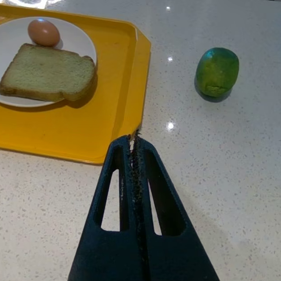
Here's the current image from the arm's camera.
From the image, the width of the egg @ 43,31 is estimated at 55mm.
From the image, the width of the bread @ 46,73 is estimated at 140mm.
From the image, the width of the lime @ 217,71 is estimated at 61mm.
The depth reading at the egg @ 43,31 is 466mm.
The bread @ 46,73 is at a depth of 435mm.
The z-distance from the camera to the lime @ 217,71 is 420mm.
